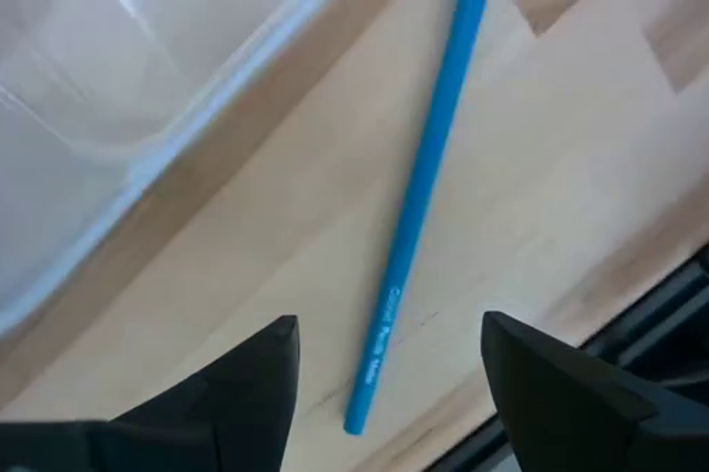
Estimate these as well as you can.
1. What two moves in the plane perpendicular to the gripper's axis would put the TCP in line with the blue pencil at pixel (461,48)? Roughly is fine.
2 cm right, 7 cm up
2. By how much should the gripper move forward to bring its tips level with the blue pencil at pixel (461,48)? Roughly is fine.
roughly 4 cm
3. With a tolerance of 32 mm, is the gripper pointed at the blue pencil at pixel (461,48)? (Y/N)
N
